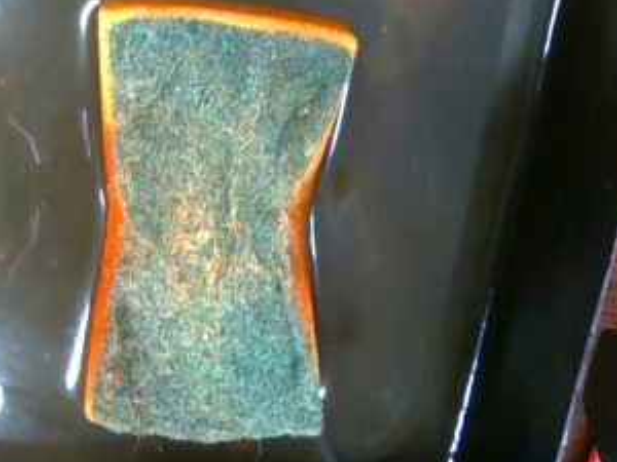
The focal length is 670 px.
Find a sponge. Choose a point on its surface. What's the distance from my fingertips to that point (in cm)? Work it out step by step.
Where the fingertips would meet: pixel (251, 369), depth: about 9.5 cm
Sponge: pixel (212, 218), depth: about 13.5 cm
Ahead = object depth - fingertip depth = 13.5 - 9.5 = 4.0 cm
Right of the fingertips: about -0.8 cm
Down from the fingertips: about -1.6 cm
Distance = sqrt(ahead^2 + right^2 + down^2) = sqrt(4.0^2 + (-0.8)^2 + (-1.6)^2) = 4.4 cm
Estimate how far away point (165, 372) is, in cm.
14.1
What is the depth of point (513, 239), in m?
0.168
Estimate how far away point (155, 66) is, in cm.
13.0
